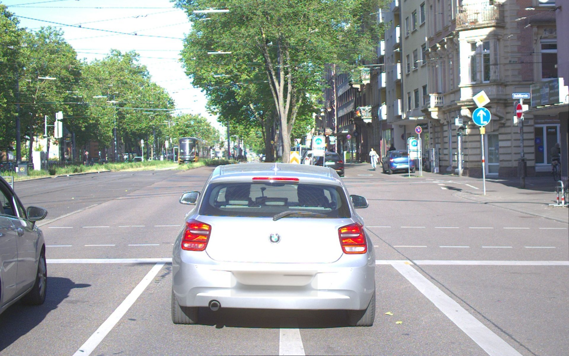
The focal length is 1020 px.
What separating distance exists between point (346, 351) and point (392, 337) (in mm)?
842

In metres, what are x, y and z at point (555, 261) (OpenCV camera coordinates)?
(3.89, 1.23, 14.46)

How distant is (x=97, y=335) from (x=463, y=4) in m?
50.6

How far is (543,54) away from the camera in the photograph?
52.0 meters

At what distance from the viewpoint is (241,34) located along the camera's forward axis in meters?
66.2

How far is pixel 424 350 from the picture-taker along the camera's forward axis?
26.6 feet

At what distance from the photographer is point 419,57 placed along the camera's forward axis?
244 feet

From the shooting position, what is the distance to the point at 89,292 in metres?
11.0

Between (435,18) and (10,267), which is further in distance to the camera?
(435,18)

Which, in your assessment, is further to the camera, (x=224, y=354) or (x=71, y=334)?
(x=71, y=334)

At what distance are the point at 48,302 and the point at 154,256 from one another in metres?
4.57

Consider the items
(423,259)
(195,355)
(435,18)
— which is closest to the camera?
(195,355)

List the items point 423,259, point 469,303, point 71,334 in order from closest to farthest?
point 71,334 < point 469,303 < point 423,259

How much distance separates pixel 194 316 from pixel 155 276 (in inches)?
143

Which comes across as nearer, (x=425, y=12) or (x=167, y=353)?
(x=167, y=353)

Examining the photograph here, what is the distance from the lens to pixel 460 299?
10.8 metres

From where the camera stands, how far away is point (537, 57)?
52.0m

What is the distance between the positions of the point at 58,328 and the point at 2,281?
1.22 metres

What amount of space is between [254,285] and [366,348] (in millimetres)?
1032

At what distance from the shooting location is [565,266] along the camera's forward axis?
1386 centimetres

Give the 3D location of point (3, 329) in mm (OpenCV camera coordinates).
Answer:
(-2117, 1169, 7692)

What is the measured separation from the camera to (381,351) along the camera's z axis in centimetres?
803

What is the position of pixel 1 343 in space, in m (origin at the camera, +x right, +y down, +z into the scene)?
(-2.09, 1.25, 7.56)
